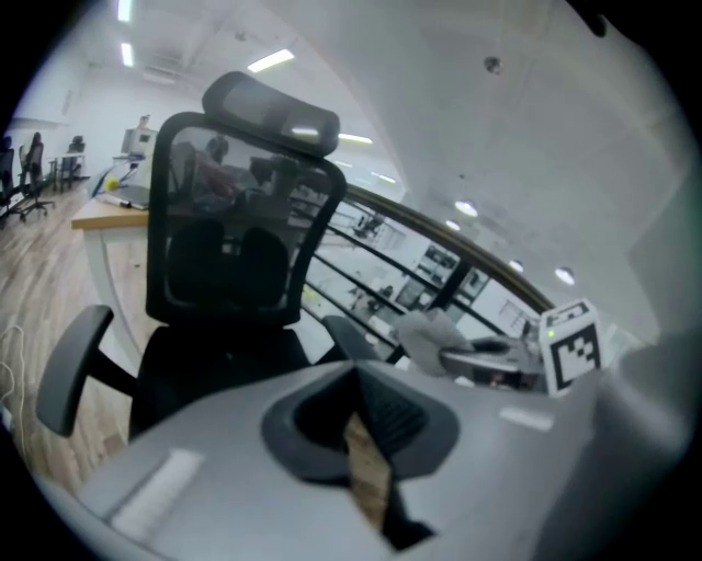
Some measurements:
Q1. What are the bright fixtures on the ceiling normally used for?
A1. Lighting the room

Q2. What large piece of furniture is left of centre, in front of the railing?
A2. An office chair

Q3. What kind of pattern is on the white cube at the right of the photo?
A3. Black-and-white square marker pattern

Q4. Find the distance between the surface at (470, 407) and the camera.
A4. approx. 4.0cm

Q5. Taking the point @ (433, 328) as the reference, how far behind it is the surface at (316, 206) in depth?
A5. approx. 25.6cm

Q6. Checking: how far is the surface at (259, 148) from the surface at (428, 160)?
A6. approx. 410.3cm

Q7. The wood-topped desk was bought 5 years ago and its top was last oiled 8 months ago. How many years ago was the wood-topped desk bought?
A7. The wood-topped desk was bought 5 years ago.

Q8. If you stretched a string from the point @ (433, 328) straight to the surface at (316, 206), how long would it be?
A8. approx. 43.3cm

